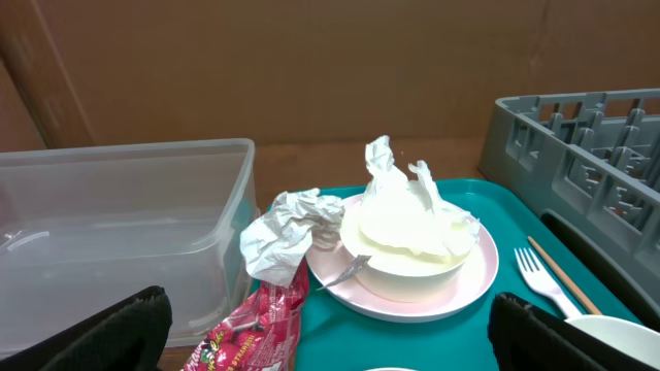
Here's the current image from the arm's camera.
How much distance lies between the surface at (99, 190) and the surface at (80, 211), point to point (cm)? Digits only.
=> 4.6
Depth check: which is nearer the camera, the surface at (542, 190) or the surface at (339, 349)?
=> surface at (339, 349)
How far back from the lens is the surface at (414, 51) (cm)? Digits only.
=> 53.3
